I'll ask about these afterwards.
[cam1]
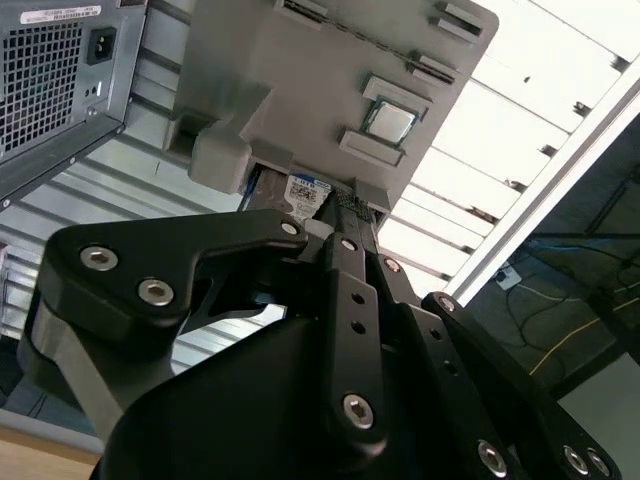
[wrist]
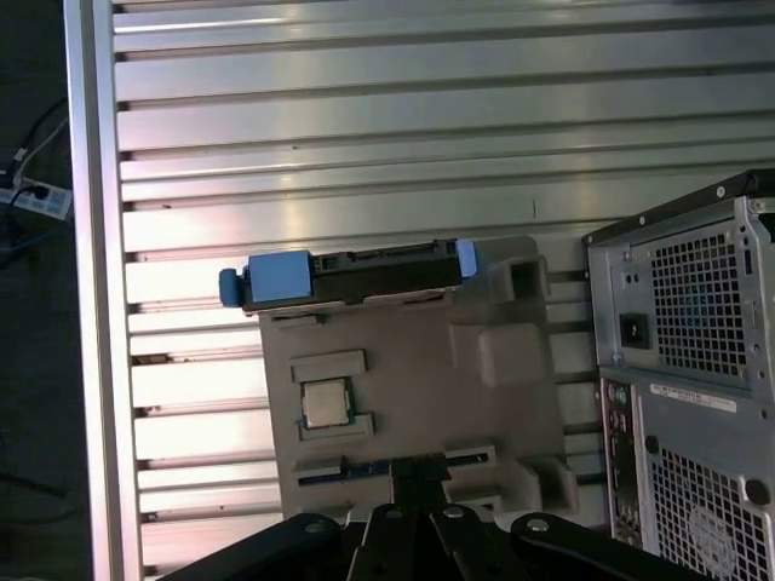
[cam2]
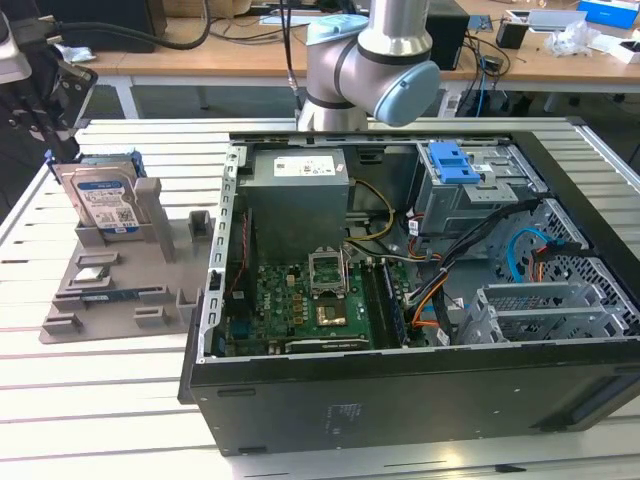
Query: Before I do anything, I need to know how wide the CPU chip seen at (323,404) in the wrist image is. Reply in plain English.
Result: I'd put it at 3.4 cm.
